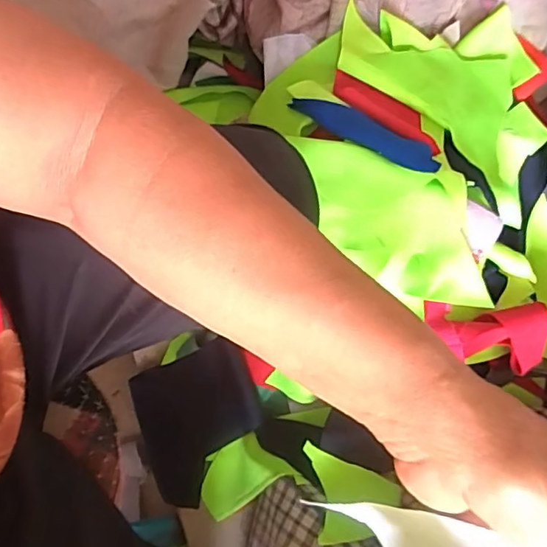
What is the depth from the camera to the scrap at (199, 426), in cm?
66.6
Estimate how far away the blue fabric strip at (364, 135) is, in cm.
51.4
